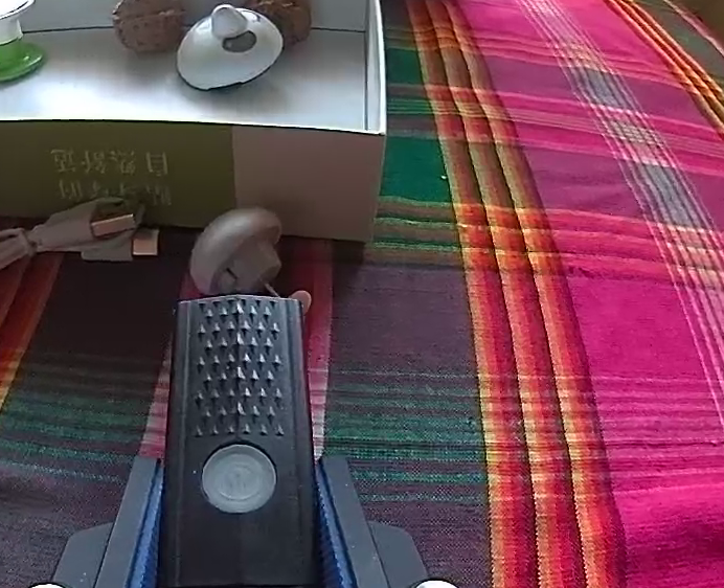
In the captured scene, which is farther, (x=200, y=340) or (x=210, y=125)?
(x=210, y=125)

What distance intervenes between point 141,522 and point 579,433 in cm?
10.1

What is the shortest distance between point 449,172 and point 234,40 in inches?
3.66

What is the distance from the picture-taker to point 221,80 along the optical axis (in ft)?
0.731

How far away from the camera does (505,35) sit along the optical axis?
297mm

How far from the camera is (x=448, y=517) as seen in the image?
0.419 ft

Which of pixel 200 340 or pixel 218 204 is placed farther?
pixel 218 204

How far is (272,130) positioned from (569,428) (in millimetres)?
100

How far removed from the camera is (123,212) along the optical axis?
6.12 inches

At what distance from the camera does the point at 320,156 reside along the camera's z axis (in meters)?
0.157

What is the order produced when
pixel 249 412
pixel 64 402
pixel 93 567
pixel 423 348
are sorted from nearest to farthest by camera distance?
pixel 93 567
pixel 249 412
pixel 64 402
pixel 423 348

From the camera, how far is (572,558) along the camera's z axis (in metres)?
0.123

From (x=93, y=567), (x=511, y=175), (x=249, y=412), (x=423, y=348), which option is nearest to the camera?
(x=93, y=567)

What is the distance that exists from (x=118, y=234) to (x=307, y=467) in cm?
8.6

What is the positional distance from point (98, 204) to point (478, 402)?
0.109 meters

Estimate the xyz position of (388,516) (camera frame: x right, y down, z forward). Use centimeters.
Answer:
(0.7, 4.5, 12.6)

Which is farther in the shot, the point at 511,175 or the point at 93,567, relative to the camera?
the point at 511,175

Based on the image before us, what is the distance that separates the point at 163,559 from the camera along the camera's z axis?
0.094 m

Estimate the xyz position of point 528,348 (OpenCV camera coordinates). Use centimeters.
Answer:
(4.3, 1.4, 16.1)

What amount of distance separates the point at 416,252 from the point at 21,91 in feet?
0.571

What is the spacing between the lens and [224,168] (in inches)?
6.26

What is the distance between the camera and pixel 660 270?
18.8 centimetres

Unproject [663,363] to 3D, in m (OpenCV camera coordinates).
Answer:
(0.083, 0.018, 0.162)
